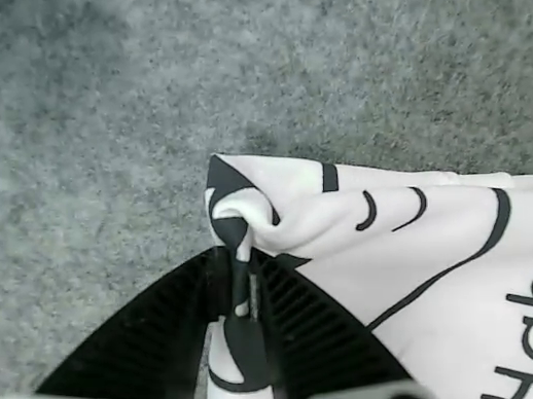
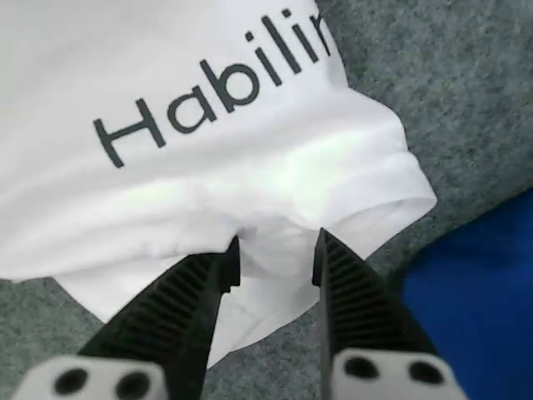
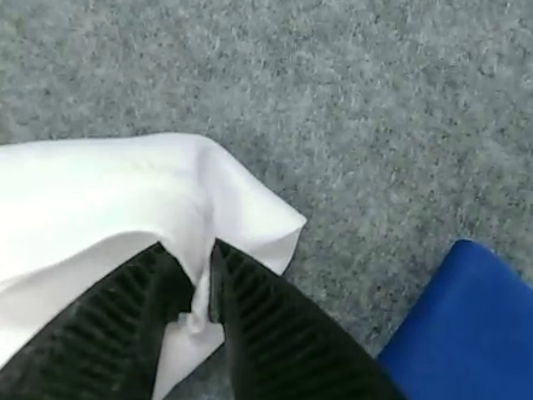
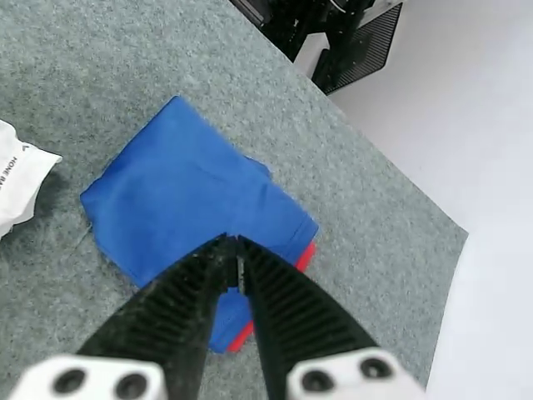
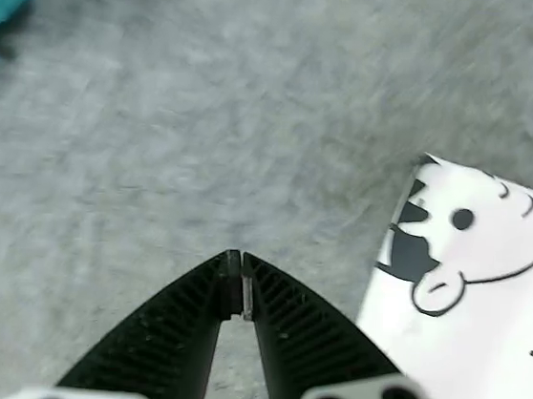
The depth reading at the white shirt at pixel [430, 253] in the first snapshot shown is 13.8 cm.
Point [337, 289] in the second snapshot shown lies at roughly 10.0 cm from the camera.
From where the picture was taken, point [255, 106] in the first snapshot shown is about 13.1 cm away.
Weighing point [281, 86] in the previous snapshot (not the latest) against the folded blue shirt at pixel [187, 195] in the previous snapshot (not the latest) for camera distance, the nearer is the folded blue shirt at pixel [187, 195] in the previous snapshot (not the latest).
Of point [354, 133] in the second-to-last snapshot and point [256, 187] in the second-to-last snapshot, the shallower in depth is point [256, 187] in the second-to-last snapshot.
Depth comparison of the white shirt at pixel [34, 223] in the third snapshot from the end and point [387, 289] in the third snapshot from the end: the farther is point [387, 289] in the third snapshot from the end.
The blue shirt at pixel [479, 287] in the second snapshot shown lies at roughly 14.5 cm from the camera.
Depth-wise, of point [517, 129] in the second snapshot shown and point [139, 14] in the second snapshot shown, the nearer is point [139, 14] in the second snapshot shown.
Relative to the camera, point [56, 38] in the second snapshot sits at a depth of 12.6 cm.
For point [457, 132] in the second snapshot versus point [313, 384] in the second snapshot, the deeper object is point [313, 384] in the second snapshot.
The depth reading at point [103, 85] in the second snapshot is 12.8 cm.
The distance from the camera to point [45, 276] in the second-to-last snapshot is 28.5 cm.
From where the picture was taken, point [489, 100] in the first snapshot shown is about 13.5 cm away.
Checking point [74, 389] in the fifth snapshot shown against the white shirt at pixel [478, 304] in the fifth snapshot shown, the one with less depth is point [74, 389] in the fifth snapshot shown.
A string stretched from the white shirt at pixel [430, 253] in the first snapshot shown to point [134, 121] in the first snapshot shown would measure 9.2 cm.
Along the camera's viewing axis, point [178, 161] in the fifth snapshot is 21.1 cm out.
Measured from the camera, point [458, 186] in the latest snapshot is 21.1 cm away.
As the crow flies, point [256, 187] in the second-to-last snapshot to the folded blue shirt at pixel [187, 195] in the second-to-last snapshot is 6.5 cm.
